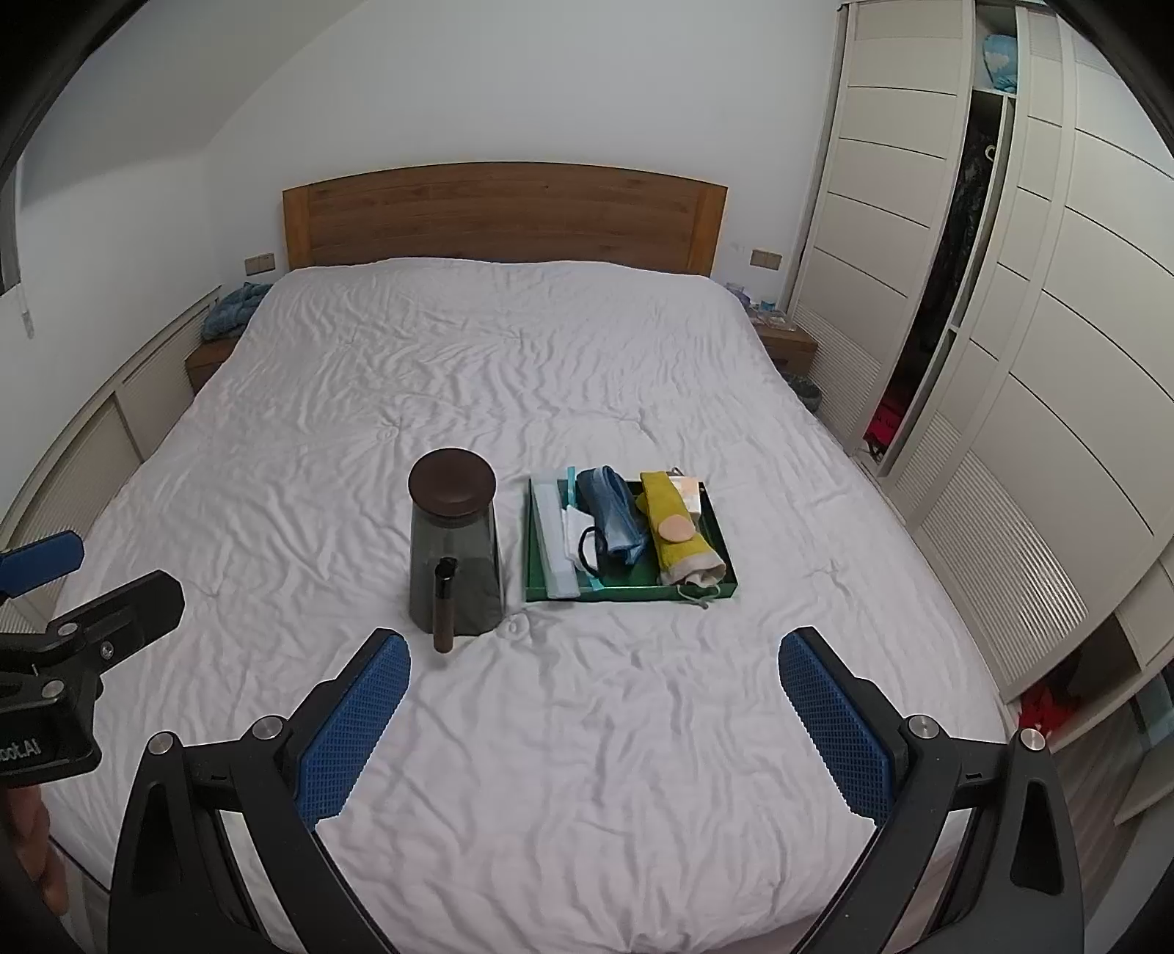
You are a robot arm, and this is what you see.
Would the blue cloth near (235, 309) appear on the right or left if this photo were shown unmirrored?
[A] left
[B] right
[A]

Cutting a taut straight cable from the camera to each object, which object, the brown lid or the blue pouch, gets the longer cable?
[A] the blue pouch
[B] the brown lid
[A]

